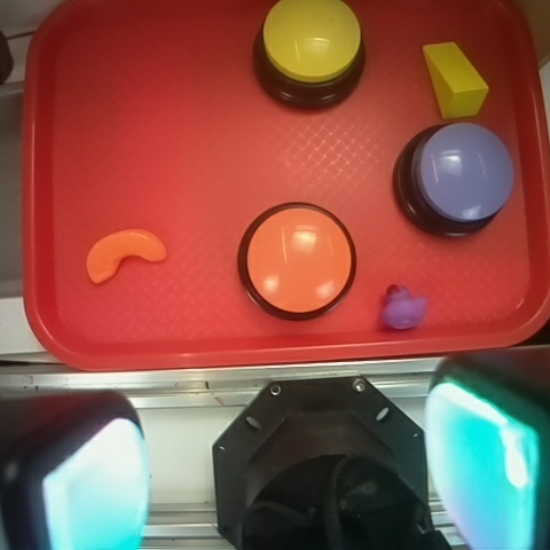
[request] Can I get the width of the small purple toy? No need to be exact.
[reply] Approx. 30 millimetres.
[request] How much jaw opening does the yellow wedge require? No need to be exact.
[reply] Approx. 35 millimetres.
[request] Would a ruler show the orange button @ [297, 261] as wider than 60 millimetres? Write 1 for yes and 0 for no.
[reply] 1
[request] How far is the red tray from me, looking through this camera? No need to be exact.
[reply] Approx. 294 millimetres.
[request] Camera-to-orange button @ [297, 261] range? No need to be exact.
[reply] Approx. 259 millimetres.
